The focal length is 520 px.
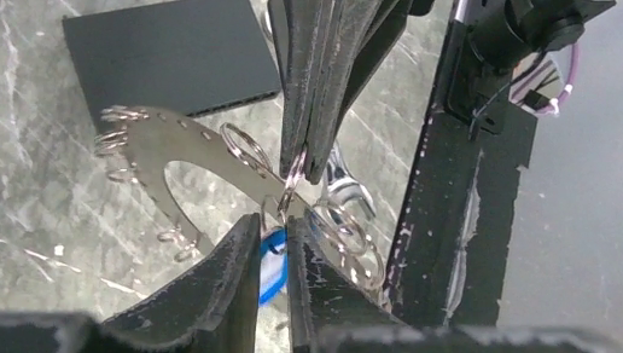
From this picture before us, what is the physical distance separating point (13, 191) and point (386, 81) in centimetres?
34.8

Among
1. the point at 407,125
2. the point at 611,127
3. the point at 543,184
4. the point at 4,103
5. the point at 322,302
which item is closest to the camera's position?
the point at 322,302

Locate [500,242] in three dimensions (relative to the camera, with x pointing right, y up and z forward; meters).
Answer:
(0.184, -0.064, 0.516)

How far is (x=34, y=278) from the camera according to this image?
0.367 metres

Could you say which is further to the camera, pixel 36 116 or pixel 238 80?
pixel 238 80

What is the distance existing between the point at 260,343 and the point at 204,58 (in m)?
0.238

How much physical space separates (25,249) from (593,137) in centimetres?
59.0

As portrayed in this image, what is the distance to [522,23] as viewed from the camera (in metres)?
0.488

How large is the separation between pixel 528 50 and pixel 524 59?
0.065m

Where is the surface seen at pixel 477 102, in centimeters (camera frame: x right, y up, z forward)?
(17.3, 7.8, 54.8)

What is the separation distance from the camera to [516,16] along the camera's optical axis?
50.9 centimetres

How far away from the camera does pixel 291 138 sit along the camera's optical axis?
0.152m

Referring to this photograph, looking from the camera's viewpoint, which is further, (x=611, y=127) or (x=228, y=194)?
(x=611, y=127)

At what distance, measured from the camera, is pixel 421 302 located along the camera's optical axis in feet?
1.542

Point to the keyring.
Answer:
(185, 156)

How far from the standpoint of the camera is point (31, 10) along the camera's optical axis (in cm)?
41.7

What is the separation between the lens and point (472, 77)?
555 millimetres

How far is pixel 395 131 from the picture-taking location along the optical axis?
1.684ft
